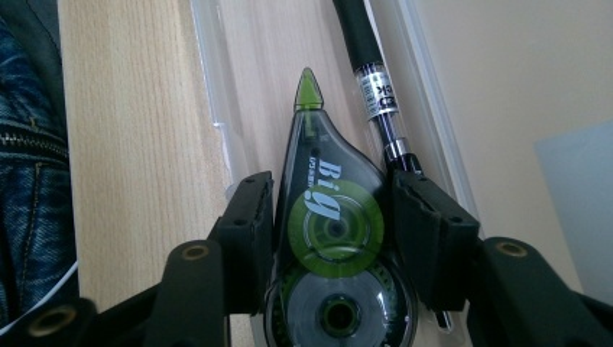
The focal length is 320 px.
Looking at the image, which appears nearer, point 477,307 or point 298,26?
point 477,307

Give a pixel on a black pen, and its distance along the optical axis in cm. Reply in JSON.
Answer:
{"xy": [369, 65], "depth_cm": 11.6}

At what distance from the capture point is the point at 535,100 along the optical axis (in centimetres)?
12.1

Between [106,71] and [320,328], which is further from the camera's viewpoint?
[106,71]

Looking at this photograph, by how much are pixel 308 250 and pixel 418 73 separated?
8.5cm

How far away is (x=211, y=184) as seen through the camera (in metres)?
0.12

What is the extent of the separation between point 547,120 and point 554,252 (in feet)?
0.16

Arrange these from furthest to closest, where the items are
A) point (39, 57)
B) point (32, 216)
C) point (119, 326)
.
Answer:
point (39, 57)
point (32, 216)
point (119, 326)

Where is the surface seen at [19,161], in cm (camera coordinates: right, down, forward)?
(-12.9, -0.5, 14.0)

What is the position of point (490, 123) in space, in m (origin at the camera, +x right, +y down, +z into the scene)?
(0.071, -0.019, 0.120)

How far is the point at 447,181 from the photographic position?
11.8cm

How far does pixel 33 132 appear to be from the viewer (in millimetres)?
149

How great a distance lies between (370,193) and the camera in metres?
0.09

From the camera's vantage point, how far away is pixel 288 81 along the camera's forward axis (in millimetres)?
126

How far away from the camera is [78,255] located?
0.12 m

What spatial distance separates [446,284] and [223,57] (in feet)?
0.38

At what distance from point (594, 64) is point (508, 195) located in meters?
0.06

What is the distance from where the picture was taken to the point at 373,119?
0.11m
